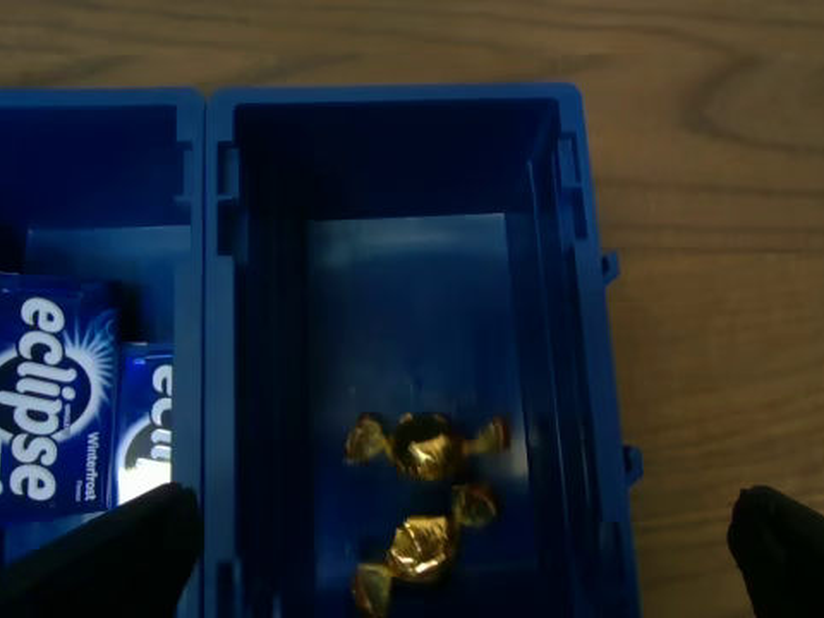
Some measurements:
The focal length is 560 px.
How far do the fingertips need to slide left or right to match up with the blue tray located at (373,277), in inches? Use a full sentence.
Taken left-right from the claw, the blue tray located at (373,277) is located 1.7 inches left.
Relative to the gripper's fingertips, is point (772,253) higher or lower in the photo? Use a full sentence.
In the photo, point (772,253) appears higher than the gripper's fingertips.
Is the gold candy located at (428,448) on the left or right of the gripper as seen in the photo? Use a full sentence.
From the hand's current position, the gold candy located at (428,448) is to the left.
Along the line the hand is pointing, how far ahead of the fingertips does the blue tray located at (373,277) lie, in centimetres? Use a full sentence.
The forward offset of the blue tray located at (373,277) from the gripper's fingertips along the approach axis is 12.9 centimetres.
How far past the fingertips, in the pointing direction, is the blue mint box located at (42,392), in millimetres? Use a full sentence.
Along the tool axis, the blue mint box located at (42,392) sits beyond the tool tip by 67 millimetres.
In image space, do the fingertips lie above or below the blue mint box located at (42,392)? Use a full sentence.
The fingertips appear below the blue mint box located at (42,392) in the image.
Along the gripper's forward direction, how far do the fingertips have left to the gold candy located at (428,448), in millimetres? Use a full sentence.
The gripper's remaining advance to be level with the gold candy located at (428,448) is 78 millimetres.
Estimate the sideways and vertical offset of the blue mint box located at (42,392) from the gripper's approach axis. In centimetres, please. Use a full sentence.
The in-plane displacement from the gripper axis to the blue mint box located at (42,392) amounts to 13.8 centimetres left and 3.1 centimetres down.
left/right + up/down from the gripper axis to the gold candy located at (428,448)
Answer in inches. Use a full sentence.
To line the gripper up with the gold candy located at (428,448) in its own frame, it should move 0.7 inches left and 2.4 inches down.
